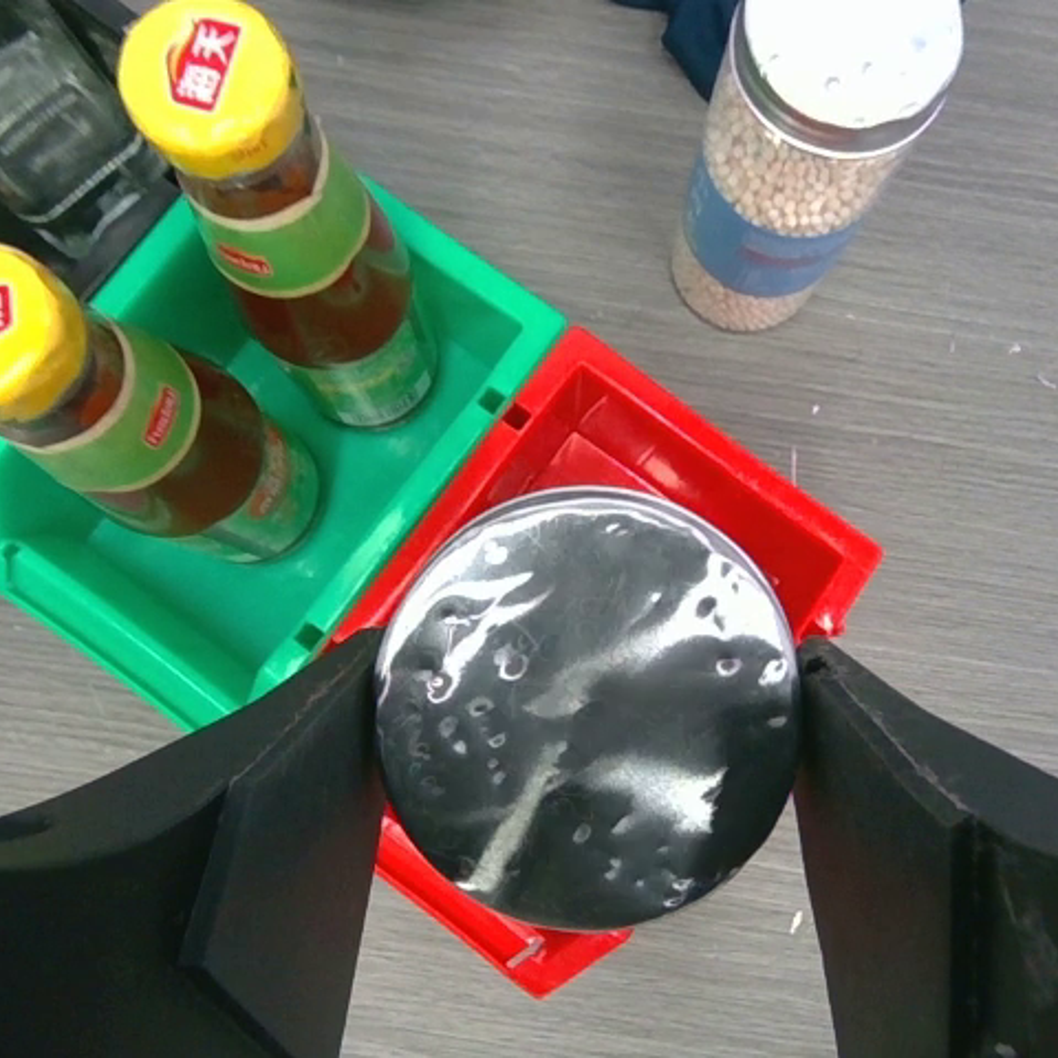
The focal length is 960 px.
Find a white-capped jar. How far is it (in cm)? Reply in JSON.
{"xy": [816, 155], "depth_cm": 24.6}
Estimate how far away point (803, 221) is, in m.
0.283
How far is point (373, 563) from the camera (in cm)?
28.2
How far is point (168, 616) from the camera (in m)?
0.341
